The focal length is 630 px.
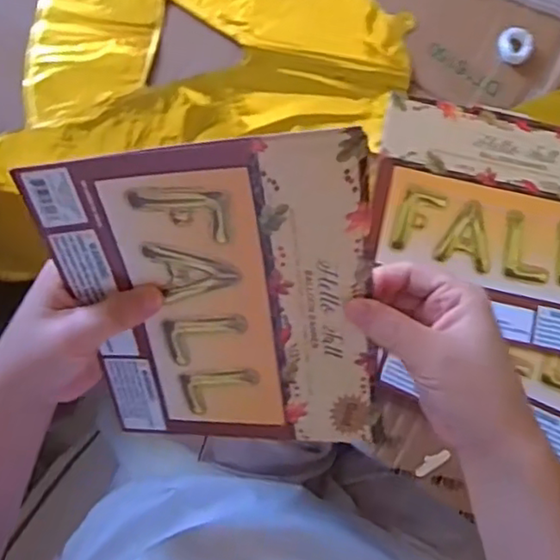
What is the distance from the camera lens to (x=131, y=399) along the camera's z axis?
0.401m

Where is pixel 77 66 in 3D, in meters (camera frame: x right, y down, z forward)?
(-0.157, -0.165, 0.484)

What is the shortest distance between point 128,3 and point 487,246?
33.3cm

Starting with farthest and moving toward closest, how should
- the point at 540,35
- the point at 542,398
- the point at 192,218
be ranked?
the point at 540,35 > the point at 542,398 > the point at 192,218

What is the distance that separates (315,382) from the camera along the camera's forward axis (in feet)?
1.201

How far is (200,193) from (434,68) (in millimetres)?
277

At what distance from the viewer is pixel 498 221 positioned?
0.460 meters

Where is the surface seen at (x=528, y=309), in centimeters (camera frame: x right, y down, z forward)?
(18.0, 2.2, 45.5)

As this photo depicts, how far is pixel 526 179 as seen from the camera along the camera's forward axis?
46.4 cm

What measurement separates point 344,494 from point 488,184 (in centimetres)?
34.0

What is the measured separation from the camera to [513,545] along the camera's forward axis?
1.134 ft

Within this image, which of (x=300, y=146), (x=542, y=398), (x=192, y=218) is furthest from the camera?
(x=542, y=398)

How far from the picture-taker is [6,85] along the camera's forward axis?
1.586 ft

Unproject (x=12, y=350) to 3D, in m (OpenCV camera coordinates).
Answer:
(-0.148, 0.039, 0.352)

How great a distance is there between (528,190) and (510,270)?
0.062 m

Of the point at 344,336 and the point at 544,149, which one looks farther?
the point at 544,149

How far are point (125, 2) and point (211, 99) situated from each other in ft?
0.344

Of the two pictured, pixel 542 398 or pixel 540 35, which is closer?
pixel 542 398

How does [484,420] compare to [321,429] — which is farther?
[321,429]

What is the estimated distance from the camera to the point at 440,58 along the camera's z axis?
494mm

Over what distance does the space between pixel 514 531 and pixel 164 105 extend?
0.371 metres

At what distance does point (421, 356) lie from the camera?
318mm

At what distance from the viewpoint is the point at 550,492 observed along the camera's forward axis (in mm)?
334
